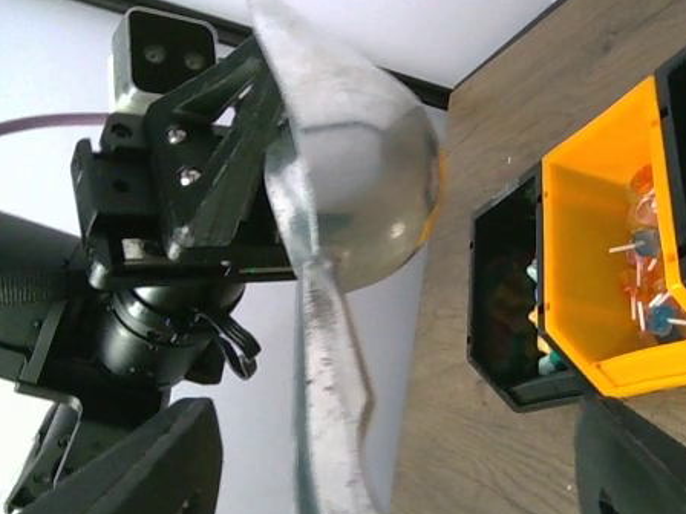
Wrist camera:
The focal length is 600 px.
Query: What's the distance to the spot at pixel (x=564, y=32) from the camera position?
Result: Estimated at 614 mm.
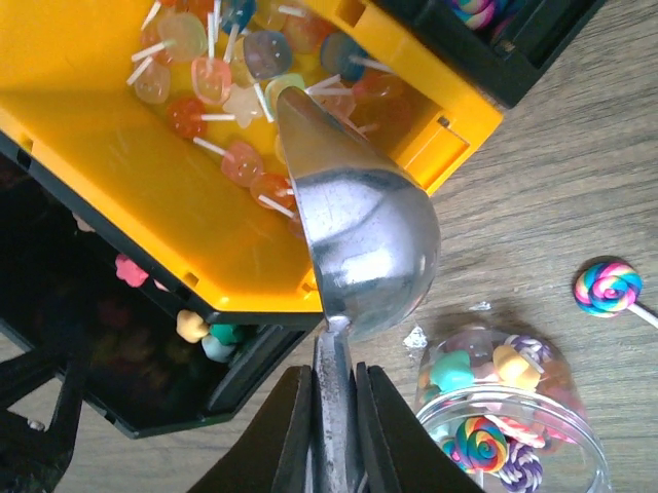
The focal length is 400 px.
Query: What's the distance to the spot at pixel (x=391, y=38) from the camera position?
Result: Estimated at 121 mm.
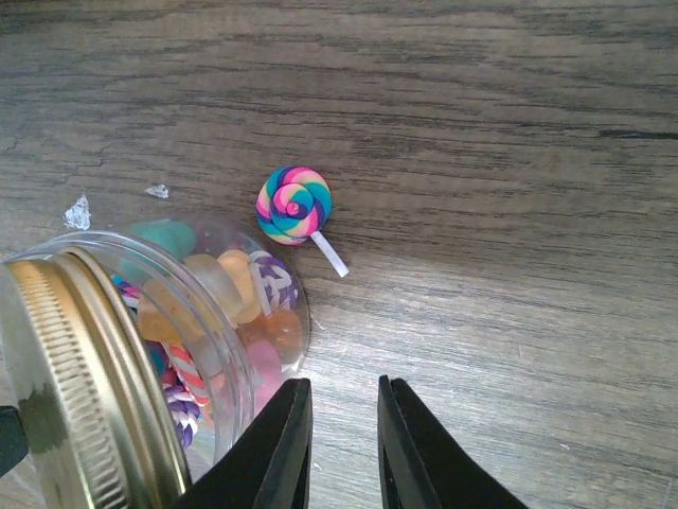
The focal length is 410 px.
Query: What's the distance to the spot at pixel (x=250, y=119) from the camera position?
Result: Estimated at 145 mm.
